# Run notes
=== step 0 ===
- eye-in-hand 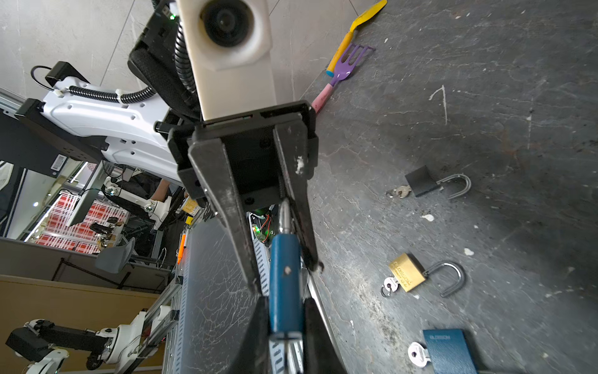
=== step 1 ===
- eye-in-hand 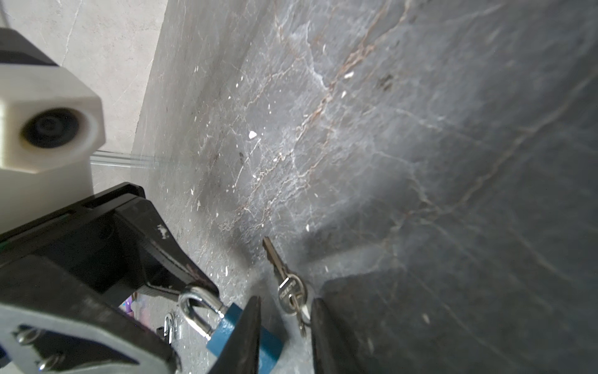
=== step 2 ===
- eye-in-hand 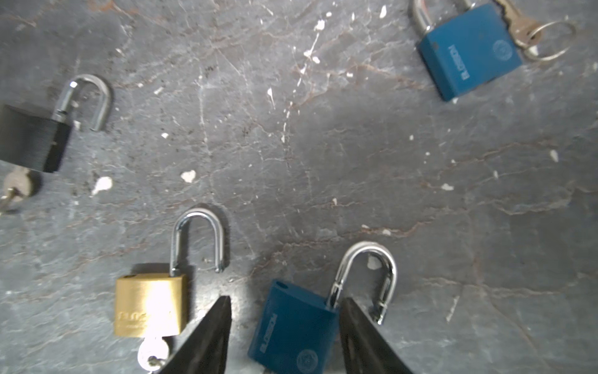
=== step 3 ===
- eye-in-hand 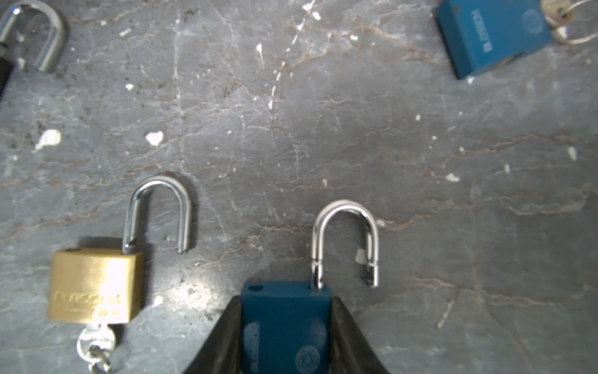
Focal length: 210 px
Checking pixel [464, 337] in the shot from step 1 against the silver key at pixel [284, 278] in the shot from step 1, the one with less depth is pixel [464, 337] in the shot from step 1.
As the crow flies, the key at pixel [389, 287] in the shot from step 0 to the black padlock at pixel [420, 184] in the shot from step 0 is 13 cm.
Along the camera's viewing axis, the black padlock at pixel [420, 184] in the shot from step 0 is 28 cm out.
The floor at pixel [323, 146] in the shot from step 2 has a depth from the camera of 12 cm.
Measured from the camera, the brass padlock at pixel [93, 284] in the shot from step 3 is 9 cm away.
